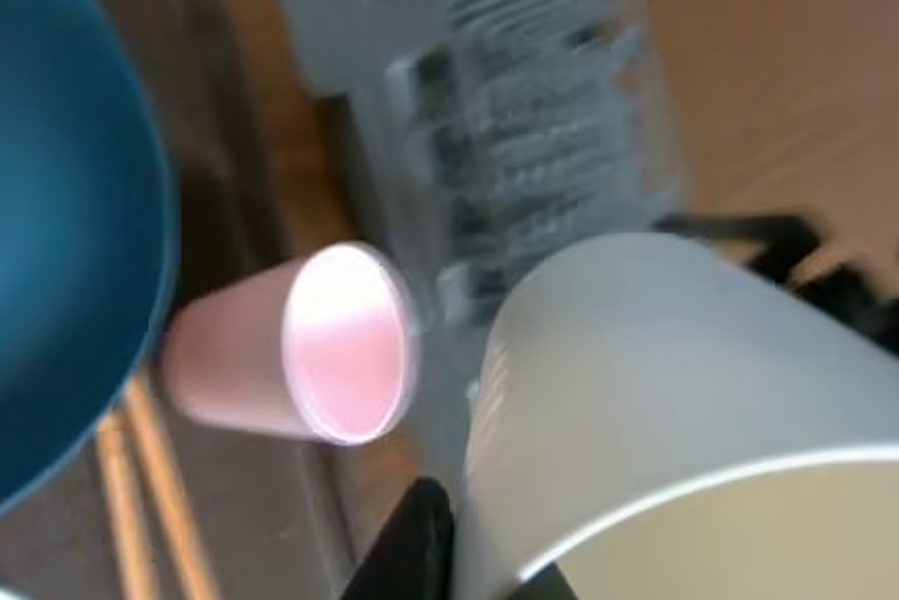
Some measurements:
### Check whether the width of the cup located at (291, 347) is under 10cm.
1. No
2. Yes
2. Yes

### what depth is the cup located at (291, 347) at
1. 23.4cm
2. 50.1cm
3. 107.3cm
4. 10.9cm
1. 23.4cm

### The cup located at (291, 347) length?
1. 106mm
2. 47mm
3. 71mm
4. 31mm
1. 106mm

